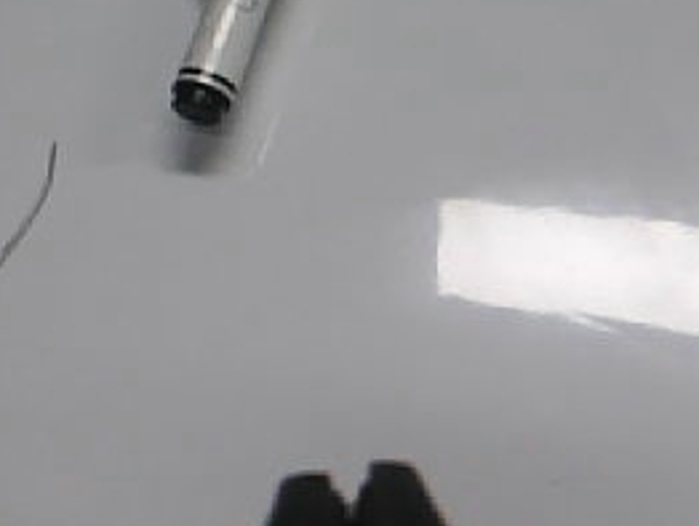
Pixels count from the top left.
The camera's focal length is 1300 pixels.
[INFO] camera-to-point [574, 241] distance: 0.32 metres
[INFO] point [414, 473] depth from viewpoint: 0.30 metres
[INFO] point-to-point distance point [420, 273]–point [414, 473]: 0.05 metres
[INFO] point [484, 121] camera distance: 0.33 metres
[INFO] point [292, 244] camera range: 0.33 metres
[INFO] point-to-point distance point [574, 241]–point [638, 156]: 0.03 metres
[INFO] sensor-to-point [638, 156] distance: 0.32 metres
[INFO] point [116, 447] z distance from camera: 0.32 metres
